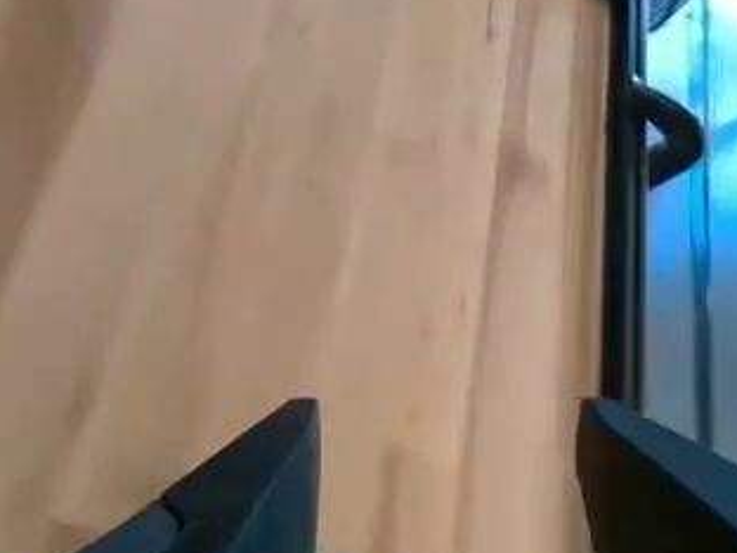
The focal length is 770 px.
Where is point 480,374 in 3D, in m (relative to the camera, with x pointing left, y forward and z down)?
(-0.060, 0.406, 0.052)

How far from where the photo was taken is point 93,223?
316 millimetres

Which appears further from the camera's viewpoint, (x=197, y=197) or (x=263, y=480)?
(x=197, y=197)

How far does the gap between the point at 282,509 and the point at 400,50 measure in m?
0.407

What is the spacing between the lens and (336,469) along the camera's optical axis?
34.0cm

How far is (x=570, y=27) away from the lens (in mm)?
564

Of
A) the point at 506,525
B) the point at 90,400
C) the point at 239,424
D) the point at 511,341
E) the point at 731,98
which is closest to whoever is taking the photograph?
the point at 90,400

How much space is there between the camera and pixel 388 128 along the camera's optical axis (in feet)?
1.400

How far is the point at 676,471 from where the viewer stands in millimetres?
79

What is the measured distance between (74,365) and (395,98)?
236 millimetres

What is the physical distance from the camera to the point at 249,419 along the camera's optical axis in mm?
326

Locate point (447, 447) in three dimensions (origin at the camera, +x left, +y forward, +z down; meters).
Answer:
(-0.040, 0.378, 0.085)

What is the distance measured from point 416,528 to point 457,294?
0.127 metres

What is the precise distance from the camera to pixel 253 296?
0.346 metres

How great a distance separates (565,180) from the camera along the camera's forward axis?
19.72 inches

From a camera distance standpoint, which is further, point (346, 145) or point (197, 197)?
point (346, 145)

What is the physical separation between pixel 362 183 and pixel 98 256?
14.6cm

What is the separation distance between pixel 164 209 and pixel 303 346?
8.7cm

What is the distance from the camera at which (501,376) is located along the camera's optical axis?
1.359 ft

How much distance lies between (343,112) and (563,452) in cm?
22.1

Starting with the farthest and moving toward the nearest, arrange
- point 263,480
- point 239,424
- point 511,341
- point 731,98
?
1. point 731,98
2. point 511,341
3. point 239,424
4. point 263,480

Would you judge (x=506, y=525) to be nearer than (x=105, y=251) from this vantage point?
No

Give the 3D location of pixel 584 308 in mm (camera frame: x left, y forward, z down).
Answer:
(-134, 471, 20)
